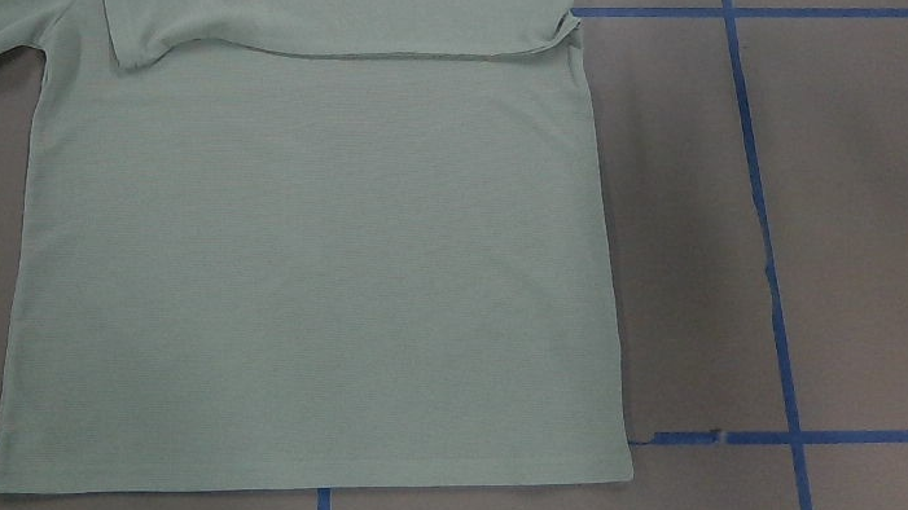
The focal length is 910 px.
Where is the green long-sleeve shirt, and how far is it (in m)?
(303, 175), 0.834 m
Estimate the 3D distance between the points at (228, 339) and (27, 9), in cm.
37.5
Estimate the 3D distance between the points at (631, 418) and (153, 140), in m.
0.489
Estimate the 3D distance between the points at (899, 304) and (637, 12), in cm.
35.0
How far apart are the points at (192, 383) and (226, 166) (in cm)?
19.4
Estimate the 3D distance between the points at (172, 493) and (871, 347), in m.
0.610
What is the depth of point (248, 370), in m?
0.772
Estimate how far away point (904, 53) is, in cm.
89.2
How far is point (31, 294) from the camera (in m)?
0.791
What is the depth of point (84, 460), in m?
0.743
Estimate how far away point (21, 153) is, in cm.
84.2
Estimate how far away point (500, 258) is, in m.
0.810
